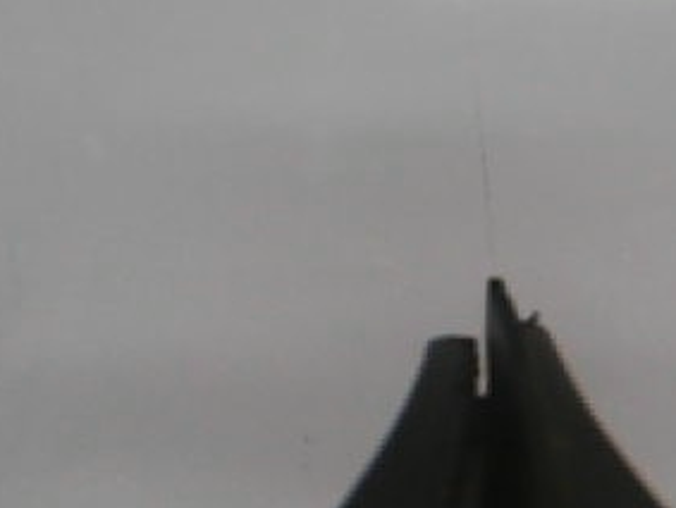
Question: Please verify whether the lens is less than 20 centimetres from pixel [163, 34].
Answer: No.

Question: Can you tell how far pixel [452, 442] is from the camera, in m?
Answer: 0.093 metres.

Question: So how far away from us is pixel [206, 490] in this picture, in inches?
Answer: 13.2 inches.

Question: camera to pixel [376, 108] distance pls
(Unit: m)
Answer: 0.312 metres.

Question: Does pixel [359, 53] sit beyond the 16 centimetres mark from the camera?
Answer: Yes.

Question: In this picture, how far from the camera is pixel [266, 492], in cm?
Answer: 33.4 centimetres.

